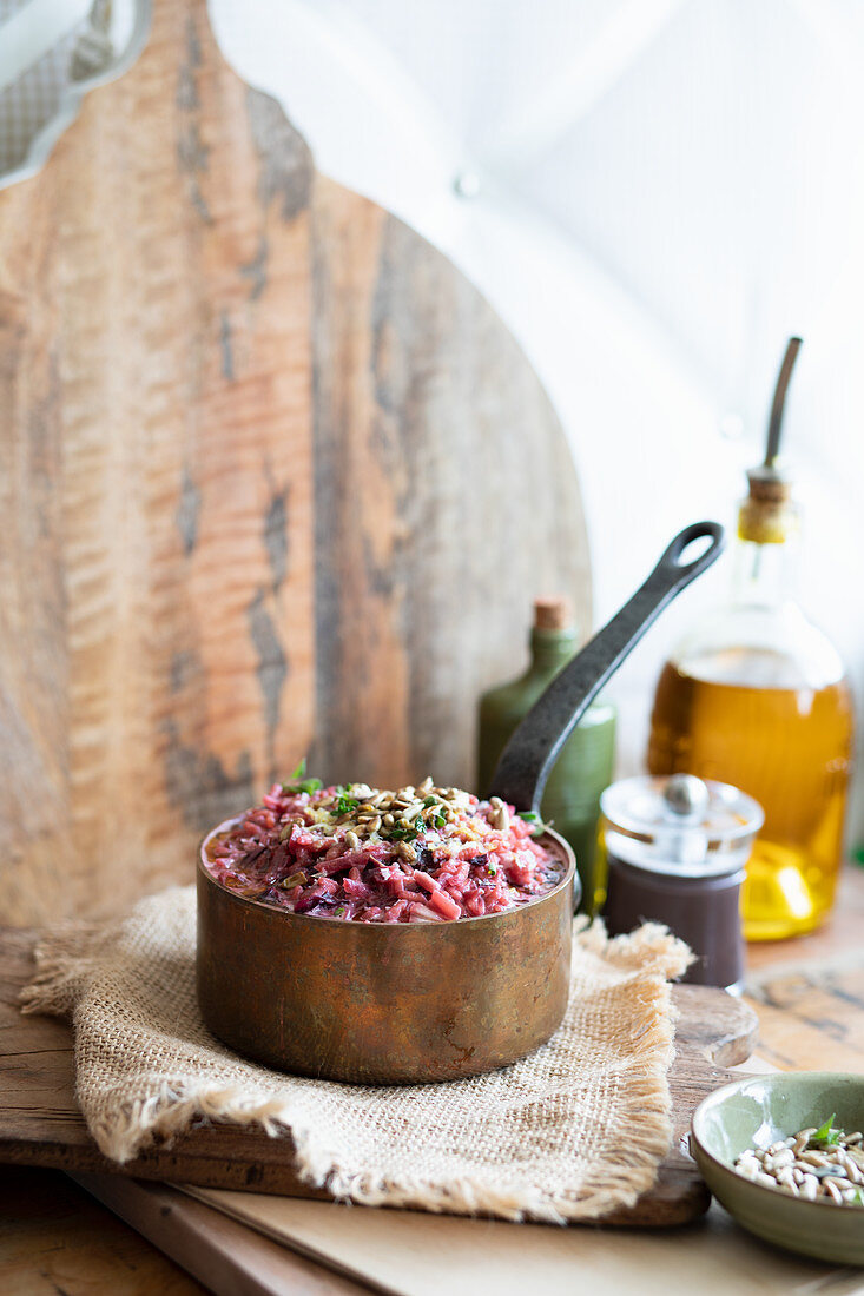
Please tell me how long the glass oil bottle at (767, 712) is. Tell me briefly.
Looks like 28.5 cm.
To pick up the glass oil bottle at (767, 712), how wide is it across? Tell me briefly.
Around 9.5 cm across.
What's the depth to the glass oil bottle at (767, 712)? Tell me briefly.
I'd estimate 91.4 cm.
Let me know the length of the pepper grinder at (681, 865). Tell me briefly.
9.6 cm, roughly.
